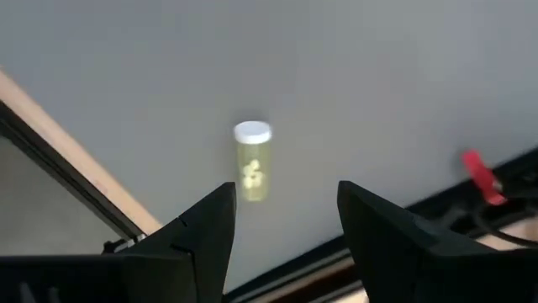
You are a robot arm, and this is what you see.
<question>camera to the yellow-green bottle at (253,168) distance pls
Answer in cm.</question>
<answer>Approx. 21.4 centimetres</answer>
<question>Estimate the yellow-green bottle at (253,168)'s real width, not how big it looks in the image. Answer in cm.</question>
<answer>Approx. 2.6 centimetres</answer>
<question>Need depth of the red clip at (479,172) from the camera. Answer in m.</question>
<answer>Approx. 0.236 metres</answer>
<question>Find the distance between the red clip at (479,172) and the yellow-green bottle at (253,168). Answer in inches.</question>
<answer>Approx. 7.8 inches</answer>
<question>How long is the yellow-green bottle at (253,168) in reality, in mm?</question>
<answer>Approx. 67 millimetres</answer>
